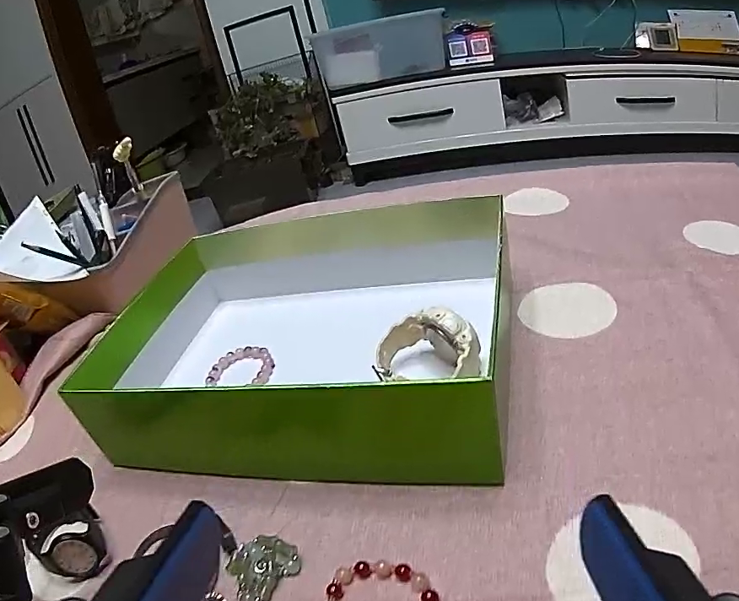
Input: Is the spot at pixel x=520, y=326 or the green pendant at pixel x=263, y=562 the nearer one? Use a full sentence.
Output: Comparing the spot at pixel x=520, y=326 with the green pendant at pixel x=263, y=562, the nearer to the camera is the green pendant at pixel x=263, y=562.
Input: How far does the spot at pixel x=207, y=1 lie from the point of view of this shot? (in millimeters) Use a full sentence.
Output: Relative to the camera, the spot at pixel x=207, y=1 sits at a depth of 1903 millimeters.
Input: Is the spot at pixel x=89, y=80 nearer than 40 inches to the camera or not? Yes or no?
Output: no
